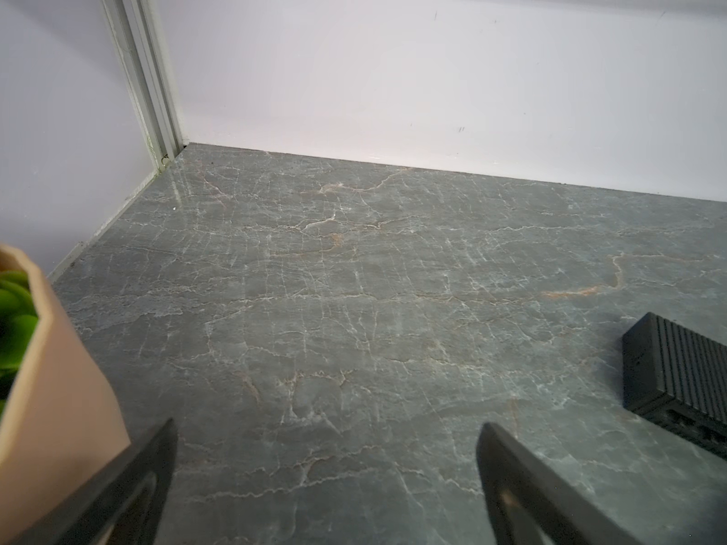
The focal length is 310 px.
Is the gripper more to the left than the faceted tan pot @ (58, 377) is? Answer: No.
